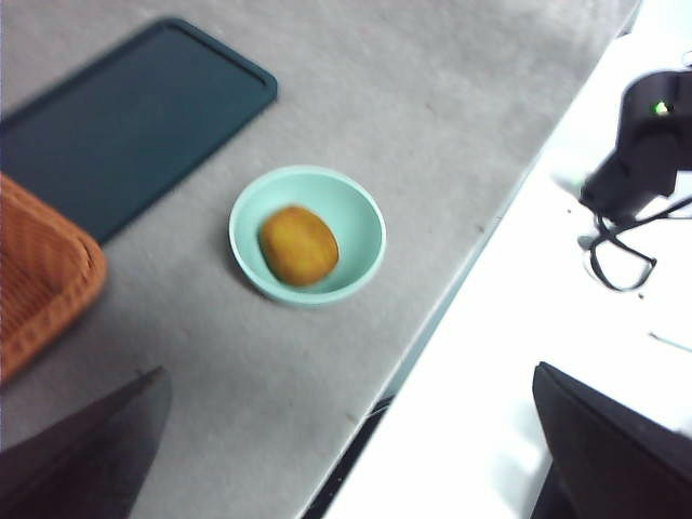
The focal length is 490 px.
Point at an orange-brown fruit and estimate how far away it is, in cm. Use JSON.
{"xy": [300, 244], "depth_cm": 38.6}
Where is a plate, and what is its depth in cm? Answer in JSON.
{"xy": [130, 118], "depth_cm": 46.8}
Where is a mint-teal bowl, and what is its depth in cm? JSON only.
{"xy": [364, 211], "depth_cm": 41.7}
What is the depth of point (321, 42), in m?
0.570
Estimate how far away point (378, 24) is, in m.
0.603
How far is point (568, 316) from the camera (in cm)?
44.4
